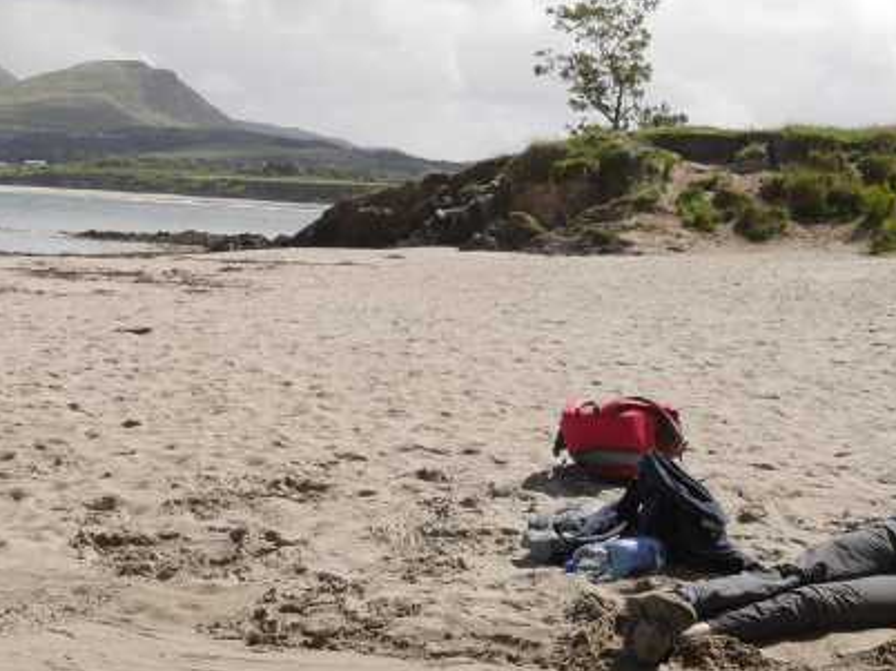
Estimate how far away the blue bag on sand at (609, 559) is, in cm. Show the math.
Endpoints: (566, 566), (662, 551)
True size ~ 42.2 cm
Apparent size = sqrt((662 - 566)**2 + (566 - 551)**2) = 97 px
Focal length ~ 1620 px
Distance = focal length * true size / apparent size = 1620 * 42.2 / 97 = 704.8 cm
